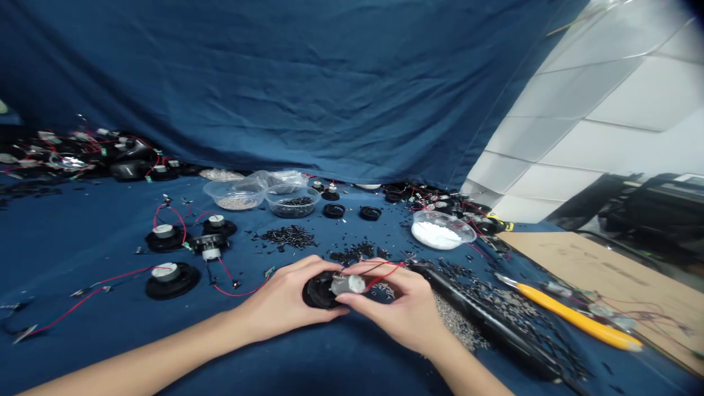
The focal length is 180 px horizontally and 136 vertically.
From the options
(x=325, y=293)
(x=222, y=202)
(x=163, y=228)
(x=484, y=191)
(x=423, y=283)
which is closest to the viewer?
(x=423, y=283)

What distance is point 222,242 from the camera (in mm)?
290

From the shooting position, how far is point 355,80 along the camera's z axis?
46.6cm

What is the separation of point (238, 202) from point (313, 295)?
36.7 cm

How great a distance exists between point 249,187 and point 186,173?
21.5 cm

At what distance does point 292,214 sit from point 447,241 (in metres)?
0.364

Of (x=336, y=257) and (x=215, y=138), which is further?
(x=215, y=138)

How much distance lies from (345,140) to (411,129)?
202mm

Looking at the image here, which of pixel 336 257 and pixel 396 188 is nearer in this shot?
pixel 336 257

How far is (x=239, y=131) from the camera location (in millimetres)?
488

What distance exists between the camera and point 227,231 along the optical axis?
0.333 meters

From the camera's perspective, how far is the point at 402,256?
1.260 ft

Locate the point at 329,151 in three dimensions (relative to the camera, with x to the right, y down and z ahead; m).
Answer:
(-0.074, -0.194, 0.566)

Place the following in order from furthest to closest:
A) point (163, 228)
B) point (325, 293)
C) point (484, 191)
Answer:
point (484, 191)
point (163, 228)
point (325, 293)

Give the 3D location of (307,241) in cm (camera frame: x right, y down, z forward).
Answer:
(-9.4, 12.0, 36.7)

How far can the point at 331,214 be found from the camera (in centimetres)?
47.0

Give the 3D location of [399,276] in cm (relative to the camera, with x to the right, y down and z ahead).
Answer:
(4.7, 10.5, 18.5)

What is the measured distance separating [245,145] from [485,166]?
2.467 feet

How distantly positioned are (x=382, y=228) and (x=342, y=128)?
1.295 ft

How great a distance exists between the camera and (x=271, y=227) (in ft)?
1.265

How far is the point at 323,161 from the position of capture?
566 mm

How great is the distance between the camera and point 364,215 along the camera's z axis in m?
0.492
